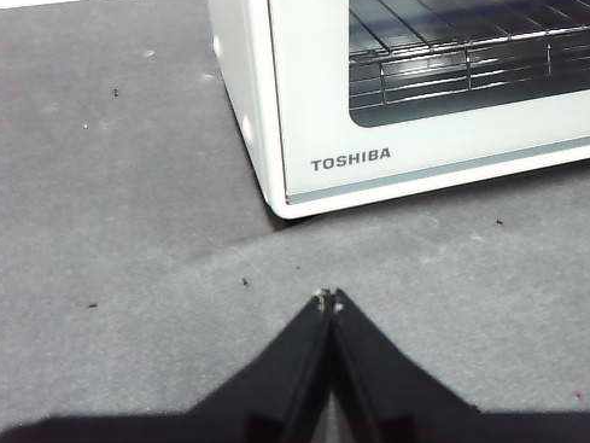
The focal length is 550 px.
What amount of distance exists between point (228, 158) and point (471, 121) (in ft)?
0.535

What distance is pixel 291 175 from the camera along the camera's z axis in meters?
0.266

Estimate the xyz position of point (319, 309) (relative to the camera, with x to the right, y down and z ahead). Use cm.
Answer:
(0.5, 1.9, 11.8)

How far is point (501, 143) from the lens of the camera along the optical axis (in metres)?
0.286

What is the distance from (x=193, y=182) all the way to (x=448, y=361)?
19.0 cm

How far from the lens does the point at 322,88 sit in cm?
24.0

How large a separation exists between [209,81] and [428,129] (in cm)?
24.3

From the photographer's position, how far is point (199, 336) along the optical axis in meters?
0.255

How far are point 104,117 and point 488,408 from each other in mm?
331

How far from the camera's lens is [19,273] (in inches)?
11.51

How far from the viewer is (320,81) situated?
0.778ft

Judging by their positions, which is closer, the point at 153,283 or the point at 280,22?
the point at 280,22

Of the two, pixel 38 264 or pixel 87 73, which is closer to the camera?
pixel 38 264

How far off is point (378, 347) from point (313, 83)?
0.528ft

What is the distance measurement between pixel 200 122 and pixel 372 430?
35.2cm

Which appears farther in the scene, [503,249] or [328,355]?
[503,249]

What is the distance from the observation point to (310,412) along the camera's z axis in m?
0.095

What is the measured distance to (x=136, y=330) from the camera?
0.851ft

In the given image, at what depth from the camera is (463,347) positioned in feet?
0.788

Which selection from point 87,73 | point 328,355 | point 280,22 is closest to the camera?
point 328,355

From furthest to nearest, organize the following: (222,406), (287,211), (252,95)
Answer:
(287,211)
(252,95)
(222,406)

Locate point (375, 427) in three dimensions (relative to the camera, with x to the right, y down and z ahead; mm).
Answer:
(11, 28, 74)

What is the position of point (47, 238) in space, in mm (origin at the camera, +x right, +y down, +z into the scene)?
(-135, 9, 313)
